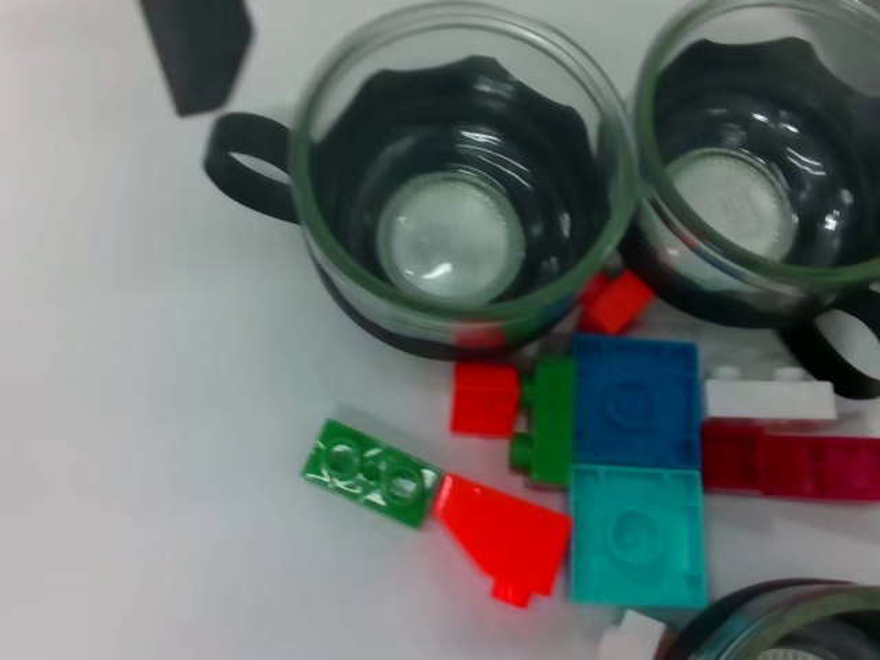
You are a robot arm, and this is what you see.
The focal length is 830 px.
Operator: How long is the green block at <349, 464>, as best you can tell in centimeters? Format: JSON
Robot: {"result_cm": 3.2}
